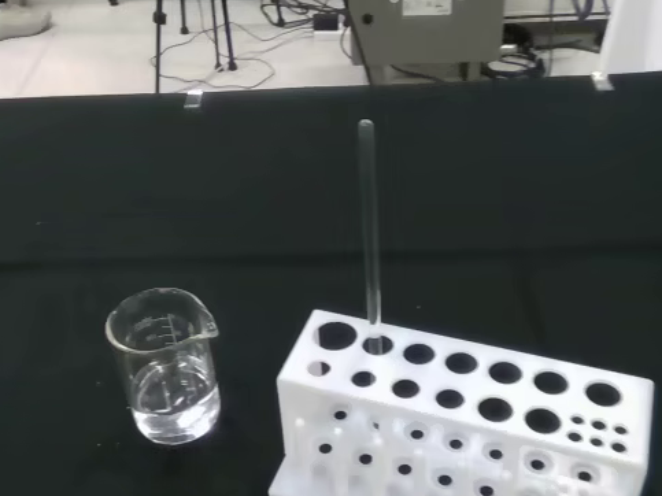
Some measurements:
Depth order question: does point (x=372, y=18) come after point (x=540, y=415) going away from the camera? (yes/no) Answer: Yes
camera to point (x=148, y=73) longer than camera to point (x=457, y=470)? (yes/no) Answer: Yes
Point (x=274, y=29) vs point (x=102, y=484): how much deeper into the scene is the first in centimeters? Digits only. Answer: 245
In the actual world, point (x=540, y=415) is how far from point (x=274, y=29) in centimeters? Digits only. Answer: 270
